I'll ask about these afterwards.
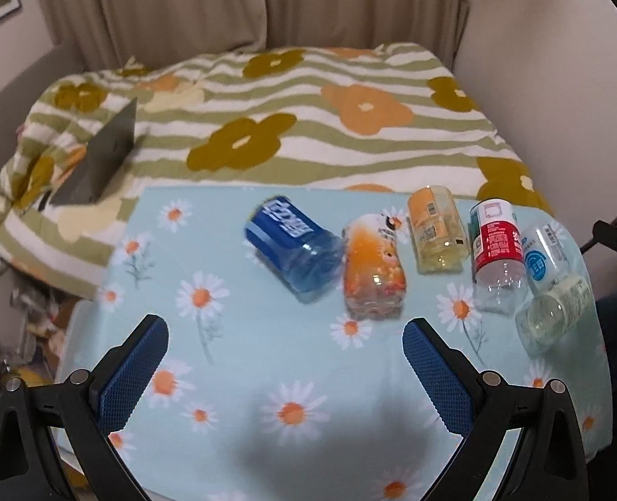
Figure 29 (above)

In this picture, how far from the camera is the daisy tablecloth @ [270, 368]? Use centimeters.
24.7
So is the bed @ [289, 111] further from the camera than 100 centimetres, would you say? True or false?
False.
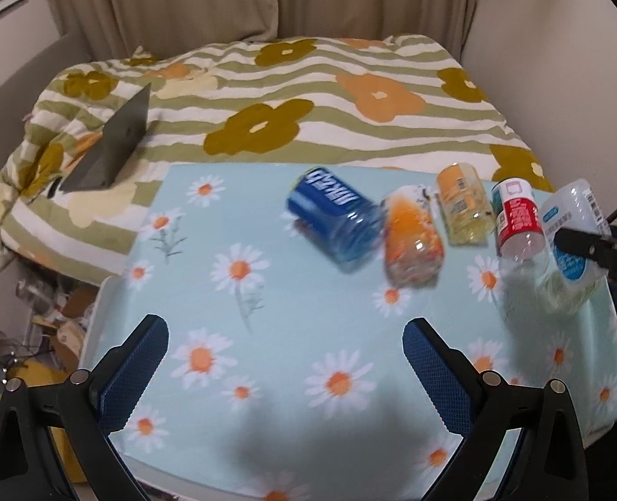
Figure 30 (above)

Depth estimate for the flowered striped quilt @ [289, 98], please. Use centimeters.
72.1
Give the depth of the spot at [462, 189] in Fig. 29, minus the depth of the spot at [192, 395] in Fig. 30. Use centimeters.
26.9
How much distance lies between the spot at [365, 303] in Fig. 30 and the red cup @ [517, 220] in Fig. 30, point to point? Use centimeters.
20.8
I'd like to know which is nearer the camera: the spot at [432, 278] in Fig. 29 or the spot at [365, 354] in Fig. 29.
spot at [365, 354] in Fig. 29
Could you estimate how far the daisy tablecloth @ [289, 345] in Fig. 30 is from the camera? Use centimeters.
25.0
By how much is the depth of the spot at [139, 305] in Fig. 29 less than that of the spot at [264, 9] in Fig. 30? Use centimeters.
60.3
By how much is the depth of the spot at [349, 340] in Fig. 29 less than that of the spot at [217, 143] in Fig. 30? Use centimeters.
40.2
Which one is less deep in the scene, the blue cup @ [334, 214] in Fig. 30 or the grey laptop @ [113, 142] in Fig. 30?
blue cup
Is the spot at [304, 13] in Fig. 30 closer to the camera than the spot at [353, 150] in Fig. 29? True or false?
False.
